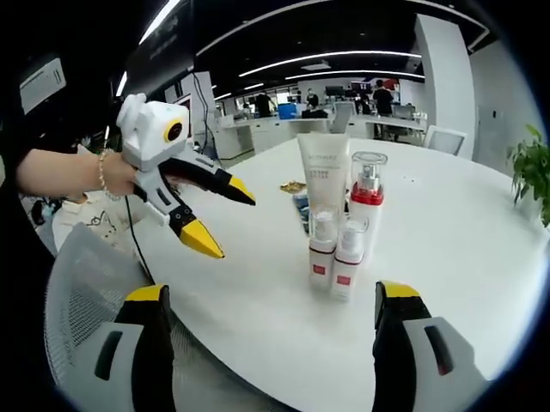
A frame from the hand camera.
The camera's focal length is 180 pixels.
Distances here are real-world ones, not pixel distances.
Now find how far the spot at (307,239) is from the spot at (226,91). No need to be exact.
They're about 228 in apart.
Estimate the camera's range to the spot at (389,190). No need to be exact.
16 in from the camera.
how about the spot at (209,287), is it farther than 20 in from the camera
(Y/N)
N
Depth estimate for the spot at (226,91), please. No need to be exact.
It's roughly 182 in from the lens.
